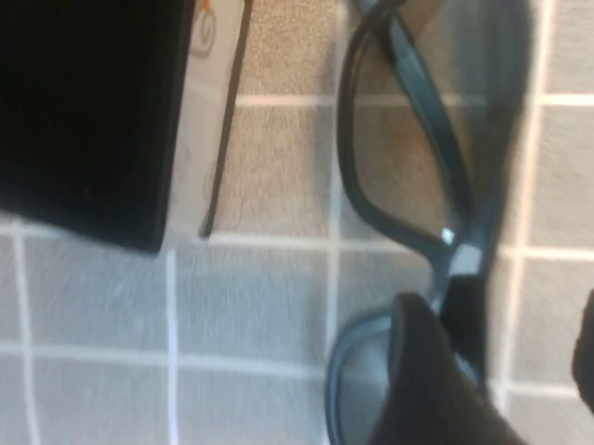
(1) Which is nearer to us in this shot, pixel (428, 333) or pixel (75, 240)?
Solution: Pixel (428, 333)
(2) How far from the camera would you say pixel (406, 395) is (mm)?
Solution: 77 millimeters
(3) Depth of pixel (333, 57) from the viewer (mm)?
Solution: 153 millimeters
